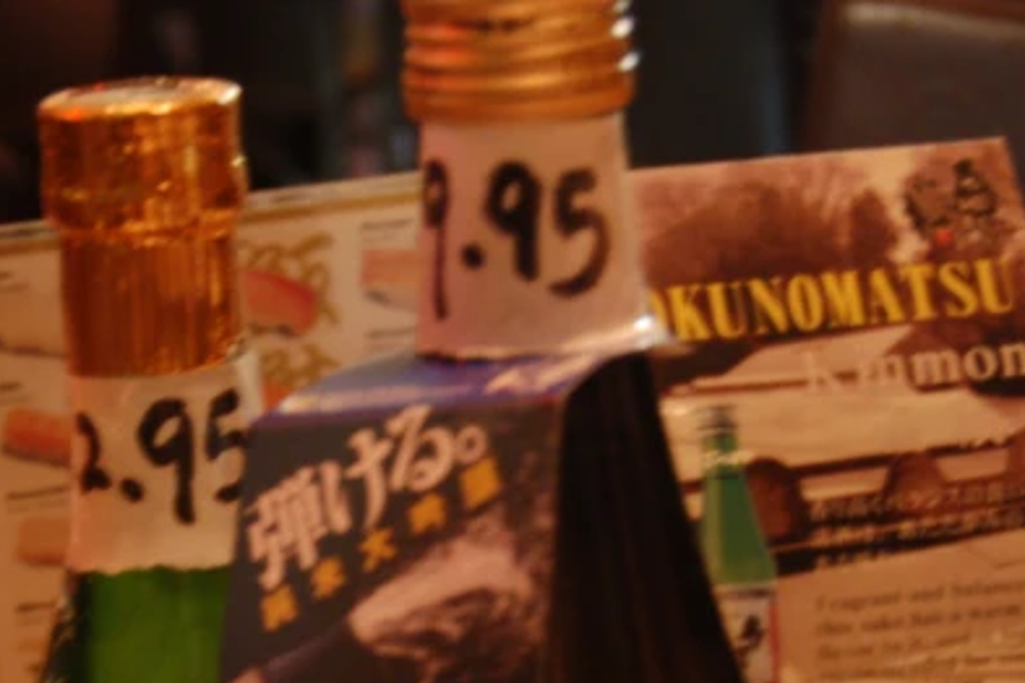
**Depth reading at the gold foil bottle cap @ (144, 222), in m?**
0.550 m

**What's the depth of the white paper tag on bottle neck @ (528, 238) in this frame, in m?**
0.527 m

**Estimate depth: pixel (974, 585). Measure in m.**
0.741 m

